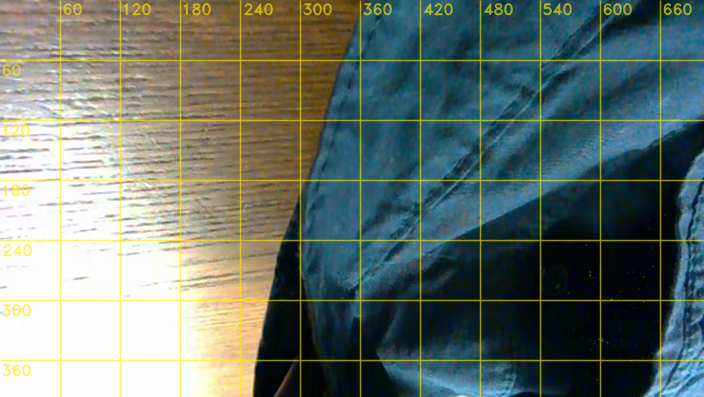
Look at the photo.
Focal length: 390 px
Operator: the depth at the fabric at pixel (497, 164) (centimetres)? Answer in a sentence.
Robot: Seen from the camera, the fabric at pixel (497, 164) lies at a depth of 10.5 cm.
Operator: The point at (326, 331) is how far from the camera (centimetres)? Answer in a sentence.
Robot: Seen from the camera, the point at (326, 331) lies at a depth of 8.0 cm.
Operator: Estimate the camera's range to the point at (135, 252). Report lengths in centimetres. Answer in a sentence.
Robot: The point at (135, 252) appears at a camera distance of 10.3 cm.
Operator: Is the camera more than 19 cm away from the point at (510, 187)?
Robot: no
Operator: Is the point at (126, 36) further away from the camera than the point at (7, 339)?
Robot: no
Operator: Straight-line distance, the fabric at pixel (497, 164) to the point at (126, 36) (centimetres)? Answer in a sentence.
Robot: Taking depth into account, the fabric at pixel (497, 164) and the point at (126, 36) are 9.0 cm apart.
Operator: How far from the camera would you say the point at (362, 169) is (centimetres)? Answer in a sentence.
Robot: The distance between the lens and the point at (362, 169) is 9.7 cm.
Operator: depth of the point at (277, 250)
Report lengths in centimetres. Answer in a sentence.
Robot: The camera sees the point at (277, 250) at a depth of 11.5 cm.
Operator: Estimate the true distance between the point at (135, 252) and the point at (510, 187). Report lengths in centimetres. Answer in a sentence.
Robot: The segment joining the point at (135, 252) and the point at (510, 187) has a length of 10.6 cm.
